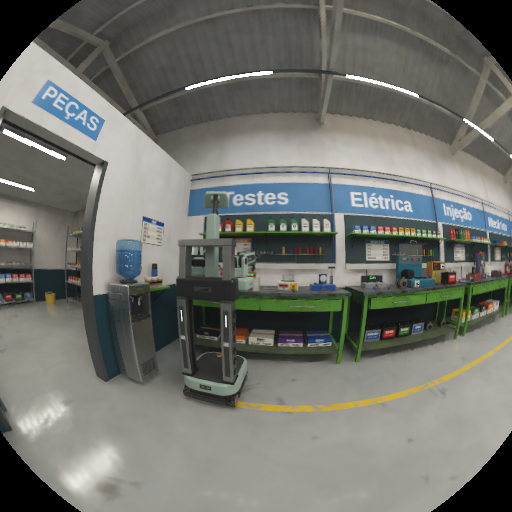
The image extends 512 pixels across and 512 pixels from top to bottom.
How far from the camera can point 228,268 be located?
1.237m

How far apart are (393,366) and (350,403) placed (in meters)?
0.877

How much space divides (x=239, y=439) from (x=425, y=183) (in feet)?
14.452

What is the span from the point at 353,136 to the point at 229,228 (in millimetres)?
2736

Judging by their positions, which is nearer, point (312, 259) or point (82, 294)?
point (82, 294)

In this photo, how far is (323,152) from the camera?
261.3 centimetres

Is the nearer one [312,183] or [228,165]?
[312,183]

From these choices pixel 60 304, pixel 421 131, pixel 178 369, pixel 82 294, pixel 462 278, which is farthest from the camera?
pixel 60 304

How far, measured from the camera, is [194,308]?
2819 millimetres

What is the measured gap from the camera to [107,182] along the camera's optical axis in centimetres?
127.1

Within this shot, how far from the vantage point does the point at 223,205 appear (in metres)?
1.505

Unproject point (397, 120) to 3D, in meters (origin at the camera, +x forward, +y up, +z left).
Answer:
(2.260, 2.715, -2.835)

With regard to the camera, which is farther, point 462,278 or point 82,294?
point 462,278

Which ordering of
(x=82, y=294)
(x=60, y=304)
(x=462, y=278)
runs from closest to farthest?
(x=82, y=294) < (x=462, y=278) < (x=60, y=304)

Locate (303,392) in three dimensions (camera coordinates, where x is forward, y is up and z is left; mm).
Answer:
(1355, -1249, -435)

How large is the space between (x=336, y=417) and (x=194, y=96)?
4.768 meters

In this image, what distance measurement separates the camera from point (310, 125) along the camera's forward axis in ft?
8.743

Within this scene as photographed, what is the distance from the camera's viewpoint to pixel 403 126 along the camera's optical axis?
91.21 inches

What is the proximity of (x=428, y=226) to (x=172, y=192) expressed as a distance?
4.238 meters

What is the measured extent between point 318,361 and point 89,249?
2668 mm

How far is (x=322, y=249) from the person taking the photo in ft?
8.352

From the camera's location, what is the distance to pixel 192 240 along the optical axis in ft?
4.217

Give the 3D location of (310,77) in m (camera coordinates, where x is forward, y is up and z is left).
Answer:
(2.026, 3.008, -0.918)
